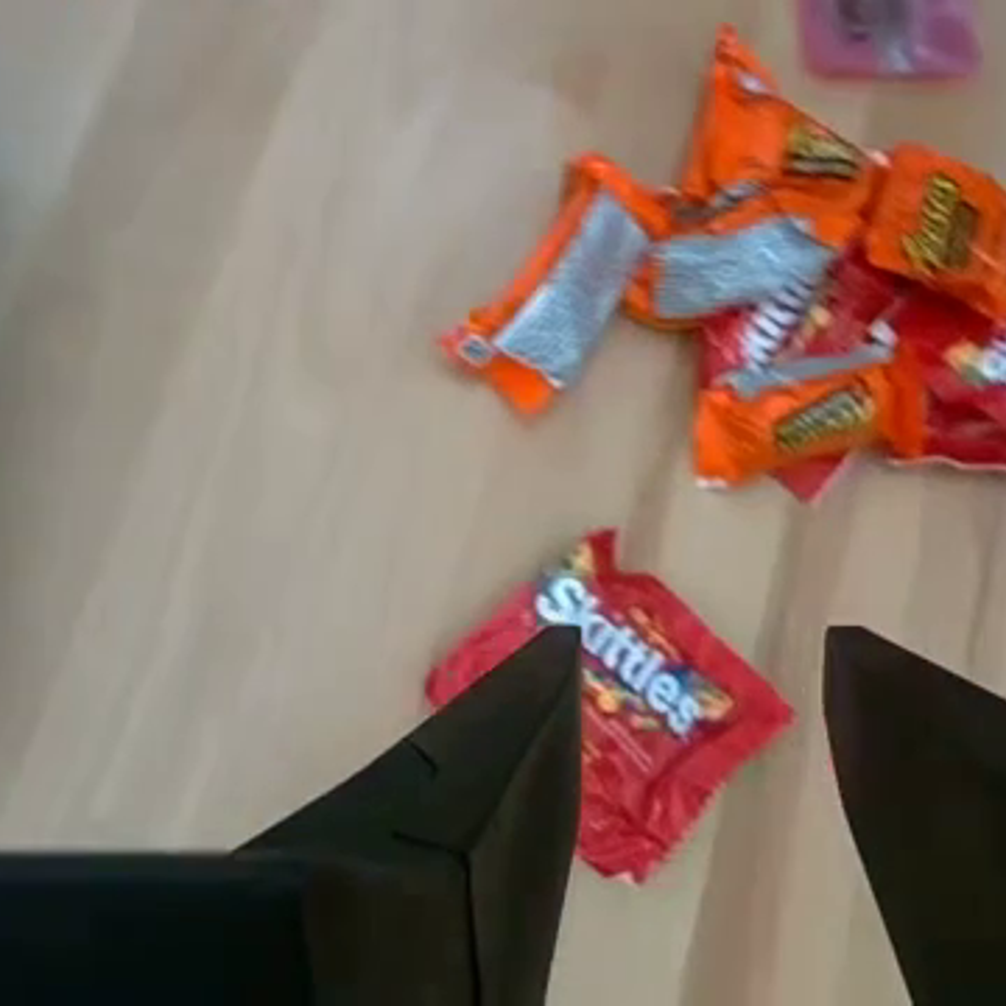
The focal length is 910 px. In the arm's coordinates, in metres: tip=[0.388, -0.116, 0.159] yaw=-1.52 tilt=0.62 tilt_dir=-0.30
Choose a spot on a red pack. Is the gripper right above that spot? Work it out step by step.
Red pack: at (686, 711)
Going straight down, the gripper lands at: (536, 700)
Offset right in the picture ≈ 0.042 m
Offset up in the picture ≈ -0.003 m
Picture right, in the arm's axes = (cos(yaw), sin(yaw)) = (cos(-1.52), sin(-1.52)) = (0.051, -0.999)
Picture up, in the arm's axes = (-sin(yaw), cos(yaw)) = (0.999, 0.051)
Move = offset right * picture right + offset up * picture up = 0.042 * (0.051, -0.999) + (-0.003) * (0.999, 0.051) = (-0.001, -0.042) m
Goal = tip + move = (0.388, -0.116) + (-0.001, -0.042) = (0.387, -0.158) m
Distance to move = sqrt((-0.001)^2 + (-0.042)^2) = 0.042 m
Lined up (within 0.02 m)? 0.042 >= 0.02, so no
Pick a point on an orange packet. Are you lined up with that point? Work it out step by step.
Orange packet: at (945, 213)
Going straight down, the gripper lands at: (536, 700)
Offset right in the picture ≈ 0.131 m
Offset up in the picture ≈ 0.160 m
Picture right, in the arm's axes = (cos(yaw), sin(yaw)) = (cos(-1.52), sin(-1.52)) = (0.051, -0.999)
Picture up, in the arm's axes = (-sin(yaw), cos(yaw)) = (0.999, 0.051)
Move = offset right * picture right + offset up * picture up = 0.131 * (0.051, -0.999) + 0.160 * (0.999, 0.051) = (0.167, -0.123) m
Goal = tip + move = (0.388, -0.116) + (0.167, -0.123) = (0.555, -0.239) m
Distance to move = sqrt(0.167^2 + (-0.123)^2) = 0.207 m
Lined up (within 0.02 m)? 0.207 >= 0.02, so no
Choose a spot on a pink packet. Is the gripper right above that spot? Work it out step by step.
Pink packet: at (901, 46)
Going straight down, the gripper lands at: (536, 700)
Offset right in the picture ≈ 0.130 m
Offset up in the picture ≈ 0.241 m
Picture right, in the arm's axes = (cos(yaw), sin(yaw)) = (cos(-1.52), sin(-1.52)) = (0.051, -0.999)
Picture up, in the arm's axes = (-sin(yaw), cos(yaw)) = (0.999, 0.051)
Move = offset right * picture right + offset up * picture up = 0.130 * (0.051, -0.999) + 0.241 * (0.999, 0.051) = (0.247, -0.118) m
Goal = tip + move = (0.388, -0.116) + (0.247, -0.118) = (0.635, -0.234) m
Distance to move = sqrt(0.247^2 + (-0.118)^2) = 0.274 m
Lined up (within 0.02 m)? 0.274 >= 0.02, so no
